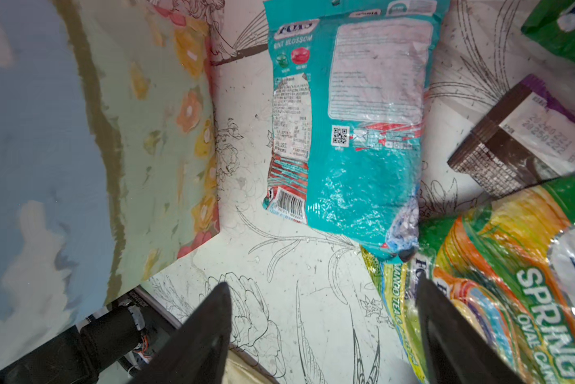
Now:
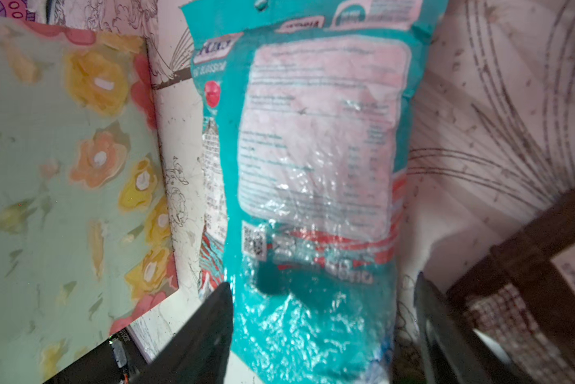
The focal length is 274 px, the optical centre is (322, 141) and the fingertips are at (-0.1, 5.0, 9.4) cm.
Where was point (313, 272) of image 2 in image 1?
[378, 148]
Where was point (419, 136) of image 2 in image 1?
[432, 76]
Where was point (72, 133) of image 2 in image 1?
[179, 88]
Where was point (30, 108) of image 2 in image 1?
[161, 65]
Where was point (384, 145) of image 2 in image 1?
[420, 72]
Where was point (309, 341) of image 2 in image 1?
[375, 188]
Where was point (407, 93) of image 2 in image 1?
[431, 47]
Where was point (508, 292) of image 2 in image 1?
[479, 147]
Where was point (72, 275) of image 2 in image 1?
[168, 197]
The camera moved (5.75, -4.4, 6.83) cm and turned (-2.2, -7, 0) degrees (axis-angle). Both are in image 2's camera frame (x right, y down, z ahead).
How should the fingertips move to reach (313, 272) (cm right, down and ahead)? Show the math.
In image 1: (378, 148)
Lens distortion: small
Without the rotation = (378, 148) rotated by (2.2, 7, 0) degrees = (414, 138)
Parallax in y = 138 - 272 = -134 px
Pixels from centre = 138 - 141 = -3 px
Depth = (focal length * move down - pixels from centre * move ahead) / parallax = (274 * (-4.4) - (-3) * 6.83) / (-134) = (-1205.6 - (-20.49)) / (-134) = -1185.11 / (-134) = 8.8 cm
Right of the camera ≈ -0.3 cm
Down from the camera ≈ 4.0 cm
From the fingertips = (right, down, depth) - fingertips = (-0.3, 4.0, 8.8) - (-0.1, 5.0, 9.4) = (-0.2, -1.0, -0.6) cm
Between the fingers? maybe
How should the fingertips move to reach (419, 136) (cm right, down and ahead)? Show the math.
In image 1: (432, 76)
Lens distortion: small, but non-square pixels can throw off triangulation
Depth ≈ 9.6 cm
Right of the camera = (x - centre x) * depth / focal length = (419 - 322) * 9.6 / 274 = 3.4 cm
Down from the camera = (y - centre y) * depth / focal length = (136 - 141) * 9.6 / 274 = -0.2 cm
From the fingertips = (right, down, depth) - fingertips = (3.4, -0.2, 9.6) - (-0.1, 5.0, 9.4) = (3.5, -5.2, 0.2) cm
Between the fingers? no
